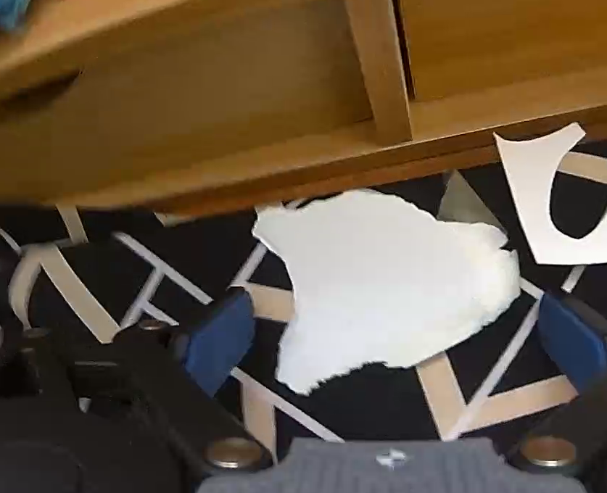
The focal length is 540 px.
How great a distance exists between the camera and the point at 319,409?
153mm

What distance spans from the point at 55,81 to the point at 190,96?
42 millimetres

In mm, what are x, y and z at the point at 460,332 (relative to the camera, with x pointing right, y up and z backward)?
(44, -25, -148)

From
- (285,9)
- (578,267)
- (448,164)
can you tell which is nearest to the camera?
(285,9)

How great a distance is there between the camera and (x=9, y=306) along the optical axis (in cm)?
19.0

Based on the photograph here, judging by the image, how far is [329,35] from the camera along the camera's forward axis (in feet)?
0.441

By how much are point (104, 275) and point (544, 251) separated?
14.7 centimetres

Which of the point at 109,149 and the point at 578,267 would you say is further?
the point at 109,149

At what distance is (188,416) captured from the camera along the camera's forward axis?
2.82 inches

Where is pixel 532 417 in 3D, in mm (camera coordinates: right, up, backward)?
(61, -50, -136)

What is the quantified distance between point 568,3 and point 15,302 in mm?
218

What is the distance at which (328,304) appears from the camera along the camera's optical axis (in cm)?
16.2

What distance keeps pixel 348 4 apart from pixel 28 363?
0.104 metres

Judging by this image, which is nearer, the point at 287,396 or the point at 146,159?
the point at 287,396

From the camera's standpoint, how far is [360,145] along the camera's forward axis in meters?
0.175

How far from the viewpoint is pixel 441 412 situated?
0.143m

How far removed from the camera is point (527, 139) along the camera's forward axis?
167 millimetres

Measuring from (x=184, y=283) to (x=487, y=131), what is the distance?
112 millimetres

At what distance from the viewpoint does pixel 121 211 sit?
0.195 m

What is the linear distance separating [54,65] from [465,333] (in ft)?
0.441

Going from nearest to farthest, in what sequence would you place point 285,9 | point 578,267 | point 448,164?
point 285,9
point 578,267
point 448,164

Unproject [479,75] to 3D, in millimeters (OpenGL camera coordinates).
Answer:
(57, 56, -165)

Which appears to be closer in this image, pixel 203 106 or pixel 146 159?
pixel 203 106
